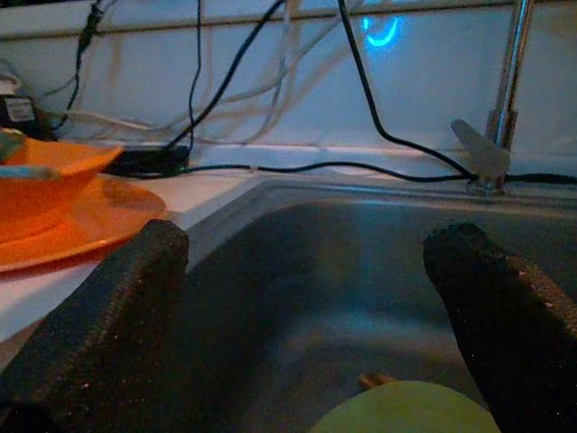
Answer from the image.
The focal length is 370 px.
Comparing the faucet at (500, 99) with the spot at pixel (151, 23), the nearer to the camera is the faucet at (500, 99).
The distance separating the faucet at (500, 99) and the spot at pixel (250, 403) is roughly 0.383 m.
The real-world distance between the spot at pixel (516, 417) and the spot at pixel (509, 380) is approximately 0.007 m.
The segment joining the spot at pixel (270, 289) and the spot at pixel (151, 23) has a length of 0.382 m.
Straight-line distance, the spot at pixel (166, 317) to the spot at pixel (295, 341): 0.332 m.
In the depth comparison of the spot at pixel (166, 317) and the spot at pixel (295, 341), the closer one is the spot at pixel (166, 317).
The z-distance from the camera to the spot at pixel (516, 417) is 0.070 m.
